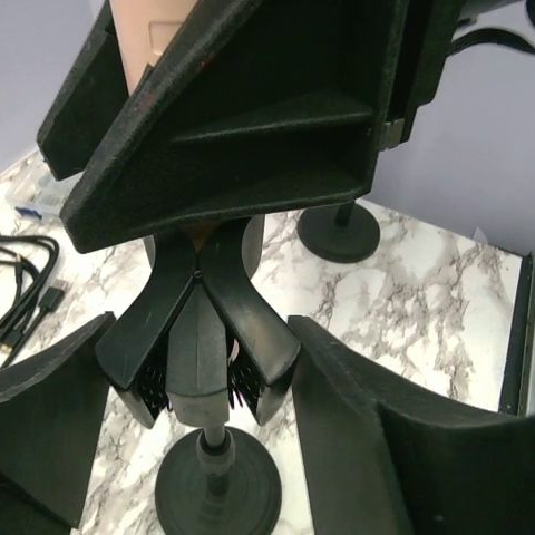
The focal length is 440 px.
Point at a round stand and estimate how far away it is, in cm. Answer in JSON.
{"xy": [246, 509], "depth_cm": 37.0}
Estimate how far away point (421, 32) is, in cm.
10.2
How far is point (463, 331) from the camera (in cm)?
50.5
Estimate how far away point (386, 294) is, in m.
0.535
